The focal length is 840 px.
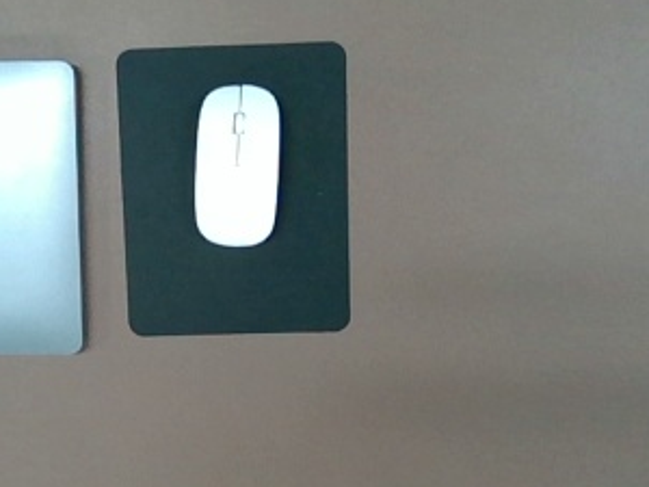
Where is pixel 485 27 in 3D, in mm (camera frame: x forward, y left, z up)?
(614, -112, 152)

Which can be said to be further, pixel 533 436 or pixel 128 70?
pixel 533 436

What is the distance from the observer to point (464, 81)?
2.023 ft

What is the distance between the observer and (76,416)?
0.618 metres

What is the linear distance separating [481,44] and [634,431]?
0.312 meters

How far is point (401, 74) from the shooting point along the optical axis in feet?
2.011

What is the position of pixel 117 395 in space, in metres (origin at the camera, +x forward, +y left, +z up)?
(0.619, 0.157, -0.115)

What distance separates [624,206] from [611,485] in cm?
21.3

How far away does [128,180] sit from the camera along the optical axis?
0.605 metres

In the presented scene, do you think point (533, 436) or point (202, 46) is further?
point (533, 436)

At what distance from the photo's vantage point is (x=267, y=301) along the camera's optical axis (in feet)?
2.037

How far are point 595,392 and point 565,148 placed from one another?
18.5cm

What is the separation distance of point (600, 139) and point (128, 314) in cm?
36.6

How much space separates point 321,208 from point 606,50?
0.231 m

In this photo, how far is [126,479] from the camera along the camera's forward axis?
0.626 metres

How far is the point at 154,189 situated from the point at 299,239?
0.367 feet

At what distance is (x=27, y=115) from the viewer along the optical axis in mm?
587

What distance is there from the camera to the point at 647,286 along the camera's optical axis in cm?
64.1

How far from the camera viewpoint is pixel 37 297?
23.66 inches

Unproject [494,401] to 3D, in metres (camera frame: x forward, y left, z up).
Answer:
(0.641, -0.127, -0.120)

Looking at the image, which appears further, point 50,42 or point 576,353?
point 576,353
